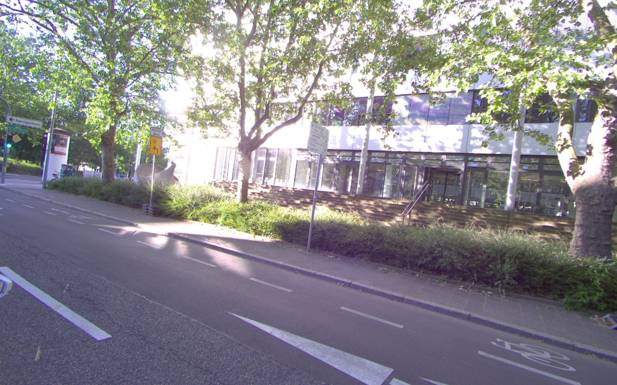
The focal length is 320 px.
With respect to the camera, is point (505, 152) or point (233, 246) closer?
point (233, 246)

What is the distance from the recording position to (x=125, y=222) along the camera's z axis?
36.5 feet

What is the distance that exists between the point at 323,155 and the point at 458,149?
13.4 m

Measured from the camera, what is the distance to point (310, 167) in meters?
25.1

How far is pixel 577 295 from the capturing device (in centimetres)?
621

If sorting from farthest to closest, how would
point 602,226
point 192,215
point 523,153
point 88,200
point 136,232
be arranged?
point 523,153 > point 88,200 > point 192,215 > point 136,232 > point 602,226

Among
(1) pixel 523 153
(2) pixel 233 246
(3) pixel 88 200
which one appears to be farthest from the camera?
(1) pixel 523 153

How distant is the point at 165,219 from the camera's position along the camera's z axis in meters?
12.6

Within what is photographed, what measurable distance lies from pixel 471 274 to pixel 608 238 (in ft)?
8.82

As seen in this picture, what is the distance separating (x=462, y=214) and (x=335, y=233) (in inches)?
324

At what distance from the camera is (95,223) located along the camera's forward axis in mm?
10227

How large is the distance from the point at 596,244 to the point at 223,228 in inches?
403

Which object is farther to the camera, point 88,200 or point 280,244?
point 88,200

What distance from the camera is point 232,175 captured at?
101 ft

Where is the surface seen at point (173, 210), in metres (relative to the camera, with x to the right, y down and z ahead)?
(-5.39, 0.36, 12.50)

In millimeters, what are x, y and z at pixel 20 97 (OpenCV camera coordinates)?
(-33548, -11586, 36757)

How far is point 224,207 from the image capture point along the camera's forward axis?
12.2 metres

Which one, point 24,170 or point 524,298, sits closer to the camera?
point 524,298

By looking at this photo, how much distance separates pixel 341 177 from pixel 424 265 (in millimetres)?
25284

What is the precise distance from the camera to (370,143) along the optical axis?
22301 mm

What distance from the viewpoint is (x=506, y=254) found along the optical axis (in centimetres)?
698

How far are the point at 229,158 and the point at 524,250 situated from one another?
26.9 meters

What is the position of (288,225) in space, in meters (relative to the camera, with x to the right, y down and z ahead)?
(-0.68, 0.75, 10.27)
